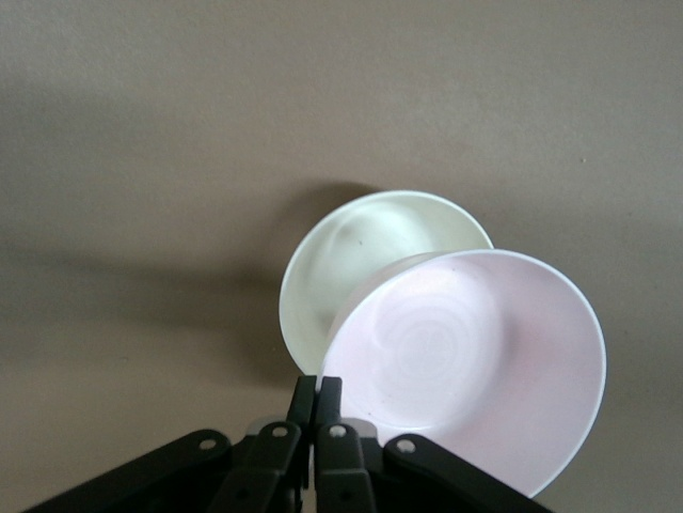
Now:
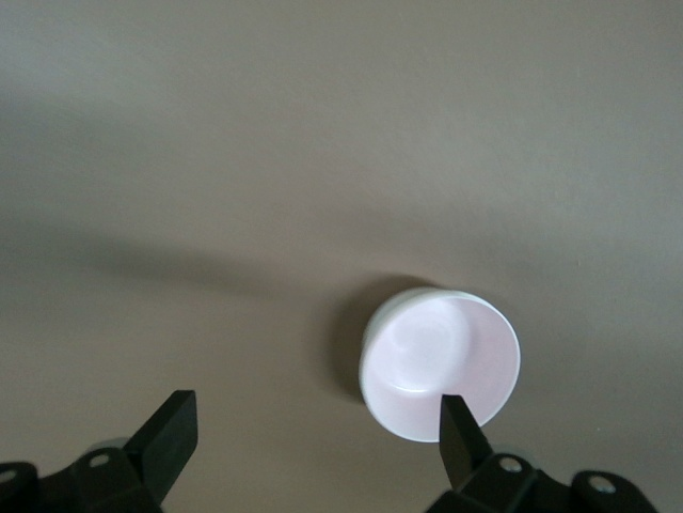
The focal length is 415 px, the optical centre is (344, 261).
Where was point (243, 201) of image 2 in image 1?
[94, 61]
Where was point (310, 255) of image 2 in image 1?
[205, 148]
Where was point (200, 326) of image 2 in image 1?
[54, 254]
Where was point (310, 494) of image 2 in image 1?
hidden
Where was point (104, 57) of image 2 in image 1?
out of view
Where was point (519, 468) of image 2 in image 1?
on the gripper
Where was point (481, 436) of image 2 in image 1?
on the gripper
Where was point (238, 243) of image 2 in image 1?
[95, 128]
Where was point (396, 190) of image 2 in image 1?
[325, 48]
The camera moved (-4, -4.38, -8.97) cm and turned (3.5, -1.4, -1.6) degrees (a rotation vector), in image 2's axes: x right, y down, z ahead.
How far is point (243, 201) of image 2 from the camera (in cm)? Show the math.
Match in image 1: (94, 61)
Lens distortion: small
Without the rotation = (94, 61) rotated by (-3.5, 1.4, 1.6) degrees = (119, 87)
Disparity in x = 119 - 243 = -124 px
Pixels from centre = 119 - 344 = -225 px
Depth = (focal length × move right - pixels from centre × move ahead) / disparity = (415 × (-4) - (-225) × (-8.97)) / (-124) = (-1660 - 2018.25) / (-124) = -3678.25 / (-124) = 29.7 cm
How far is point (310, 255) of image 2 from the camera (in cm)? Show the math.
Match in image 1: (205, 148)
Lens distortion: small
Without the rotation = (205, 148) rotated by (-3.5, 1.4, 1.6) degrees = (221, 172)
Disparity in x = 221 - 310 = -89 px
Pixels from centre = 221 - 344 = -123 px
Depth = (focal length × move right - pixels from centre × move ahead) / disparity = (415 × (-4) - (-123) × (-8.97)) / (-89) = (-1660 - 1103.31) / (-89) = -2763.31 / (-89) = 31.0 cm
